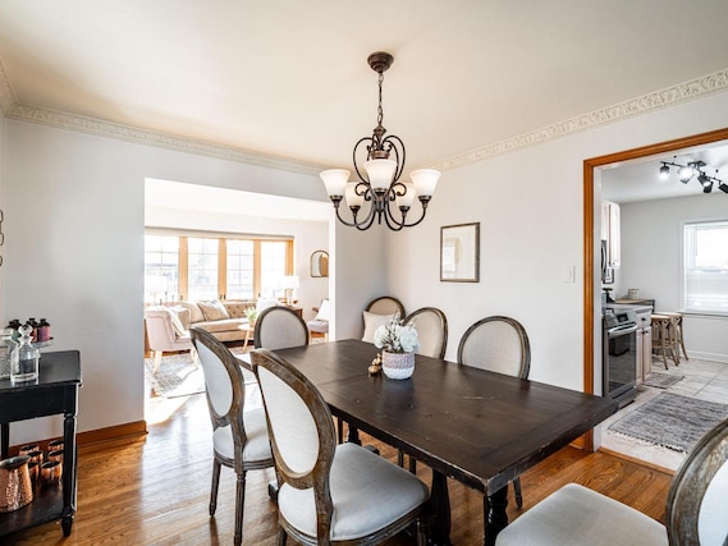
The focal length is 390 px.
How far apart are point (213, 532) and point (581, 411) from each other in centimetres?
179

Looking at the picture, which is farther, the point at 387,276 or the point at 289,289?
the point at 289,289

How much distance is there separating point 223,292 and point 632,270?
7163 mm

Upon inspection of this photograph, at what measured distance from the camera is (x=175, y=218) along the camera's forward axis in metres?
7.02

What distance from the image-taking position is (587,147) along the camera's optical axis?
9.18 feet

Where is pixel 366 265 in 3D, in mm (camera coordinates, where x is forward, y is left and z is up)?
(4496, -32, 87)

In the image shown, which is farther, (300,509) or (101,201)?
(101,201)

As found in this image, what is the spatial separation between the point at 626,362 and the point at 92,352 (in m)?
4.50

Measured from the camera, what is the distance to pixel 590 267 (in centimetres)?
278

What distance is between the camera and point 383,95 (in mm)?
2448

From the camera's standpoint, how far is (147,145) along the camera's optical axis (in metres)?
3.12

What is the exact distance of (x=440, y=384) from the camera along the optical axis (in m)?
1.92

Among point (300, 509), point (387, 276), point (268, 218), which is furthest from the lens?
point (268, 218)

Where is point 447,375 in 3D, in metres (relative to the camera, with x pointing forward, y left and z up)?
(2.09, -0.44, -0.54)

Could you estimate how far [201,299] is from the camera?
24.3 feet

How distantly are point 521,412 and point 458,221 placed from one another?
246cm

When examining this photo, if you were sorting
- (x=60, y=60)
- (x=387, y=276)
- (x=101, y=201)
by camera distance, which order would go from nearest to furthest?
(x=60, y=60), (x=101, y=201), (x=387, y=276)

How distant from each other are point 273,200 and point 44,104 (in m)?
1.91

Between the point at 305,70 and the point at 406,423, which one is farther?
the point at 305,70

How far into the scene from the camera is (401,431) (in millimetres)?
1358

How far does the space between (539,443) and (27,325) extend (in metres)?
2.58

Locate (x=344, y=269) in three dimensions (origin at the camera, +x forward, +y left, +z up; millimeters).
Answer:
(4329, 208, 41)

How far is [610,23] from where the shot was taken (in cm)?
172
